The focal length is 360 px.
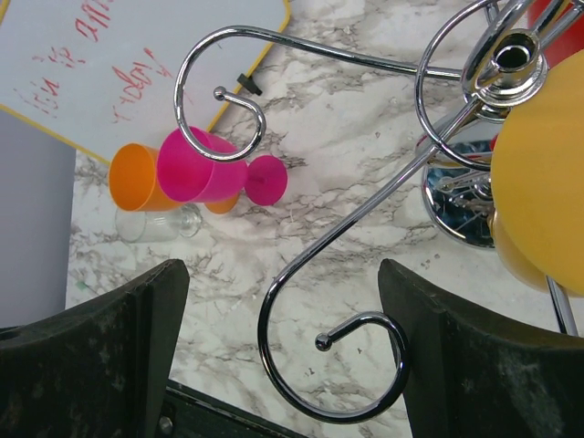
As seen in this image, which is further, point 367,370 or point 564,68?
point 367,370

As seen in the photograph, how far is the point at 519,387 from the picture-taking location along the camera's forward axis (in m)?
0.056

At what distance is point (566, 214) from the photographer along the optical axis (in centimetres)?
9.7

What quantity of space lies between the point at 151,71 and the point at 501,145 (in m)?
0.499

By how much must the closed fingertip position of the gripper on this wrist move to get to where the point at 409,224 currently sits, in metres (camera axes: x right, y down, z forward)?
(0.145, -0.016, 0.286)

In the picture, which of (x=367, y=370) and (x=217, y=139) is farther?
(x=367, y=370)

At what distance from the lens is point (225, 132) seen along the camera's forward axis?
0.568m

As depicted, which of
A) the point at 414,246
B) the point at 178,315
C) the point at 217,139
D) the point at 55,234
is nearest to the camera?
the point at 178,315

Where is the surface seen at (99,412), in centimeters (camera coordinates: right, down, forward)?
(-4.6, 4.5, 8.3)

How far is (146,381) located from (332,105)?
44.0 centimetres

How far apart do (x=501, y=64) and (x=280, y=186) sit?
42.9 centimetres

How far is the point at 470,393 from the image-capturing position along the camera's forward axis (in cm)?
7.1

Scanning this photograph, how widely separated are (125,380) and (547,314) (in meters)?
0.416

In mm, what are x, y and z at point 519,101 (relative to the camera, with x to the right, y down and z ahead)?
(66, -35, 104)

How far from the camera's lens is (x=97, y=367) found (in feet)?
0.269

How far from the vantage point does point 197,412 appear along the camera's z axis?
1.935 ft

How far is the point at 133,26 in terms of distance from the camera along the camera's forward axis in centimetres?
45.7

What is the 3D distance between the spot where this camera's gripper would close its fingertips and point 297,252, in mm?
357

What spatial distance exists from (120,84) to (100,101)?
3.9cm

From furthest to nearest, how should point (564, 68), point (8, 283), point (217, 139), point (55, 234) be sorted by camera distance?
point (55, 234)
point (8, 283)
point (217, 139)
point (564, 68)

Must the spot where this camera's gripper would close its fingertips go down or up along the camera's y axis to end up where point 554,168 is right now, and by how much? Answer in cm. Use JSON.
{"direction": "up", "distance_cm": 3.5}

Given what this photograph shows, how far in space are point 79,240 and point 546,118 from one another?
834 millimetres

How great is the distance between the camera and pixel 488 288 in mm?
394

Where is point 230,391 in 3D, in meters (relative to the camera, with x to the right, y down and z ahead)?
(-0.101, 0.265, 0.557)

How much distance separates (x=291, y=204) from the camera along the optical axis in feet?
1.678

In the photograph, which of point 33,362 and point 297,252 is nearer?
point 33,362

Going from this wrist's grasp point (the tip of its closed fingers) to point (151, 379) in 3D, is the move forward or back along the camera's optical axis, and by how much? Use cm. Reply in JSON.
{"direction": "back", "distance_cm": 3.8}
